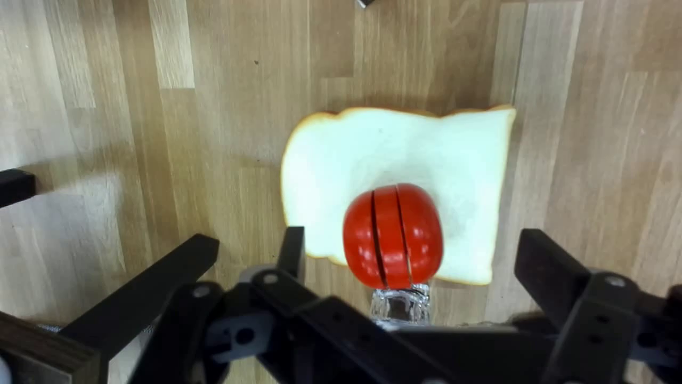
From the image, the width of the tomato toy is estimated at 4.6 cm.
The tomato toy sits 17.6 cm from the camera.
